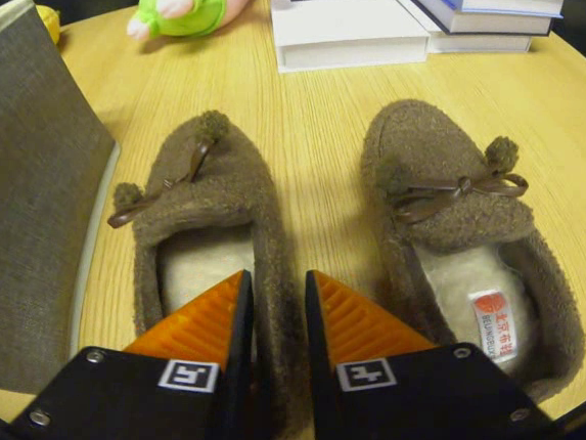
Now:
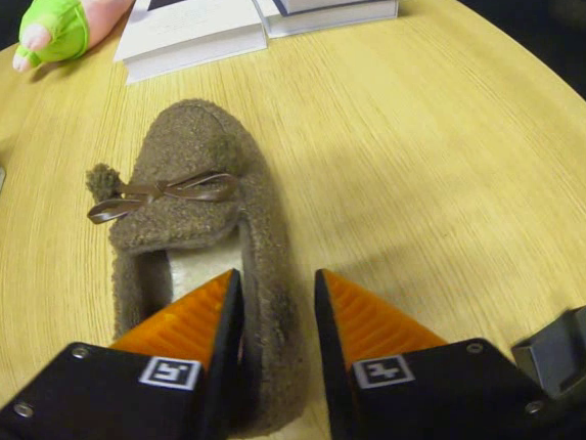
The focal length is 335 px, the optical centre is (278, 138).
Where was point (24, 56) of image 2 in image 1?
[143, 23]
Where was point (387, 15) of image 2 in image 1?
[520, 49]
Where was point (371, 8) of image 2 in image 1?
[511, 40]
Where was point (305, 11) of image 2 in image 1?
[464, 33]
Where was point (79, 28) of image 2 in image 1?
[217, 3]
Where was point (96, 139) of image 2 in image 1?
[255, 125]
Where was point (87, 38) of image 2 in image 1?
[221, 17]
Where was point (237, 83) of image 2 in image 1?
[408, 91]
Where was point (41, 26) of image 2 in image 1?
out of view
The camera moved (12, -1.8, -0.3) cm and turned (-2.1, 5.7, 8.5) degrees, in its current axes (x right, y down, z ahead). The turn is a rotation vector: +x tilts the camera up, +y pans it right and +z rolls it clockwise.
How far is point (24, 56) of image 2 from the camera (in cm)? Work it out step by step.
In image 1: (143, 23)
Lens distortion: too large to triangulate
Depth by eye ≈ 34.3 cm
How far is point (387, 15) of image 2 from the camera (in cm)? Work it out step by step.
In image 1: (520, 49)
Lens distortion: too large to triangulate
Depth by eye ≈ 34.8 cm
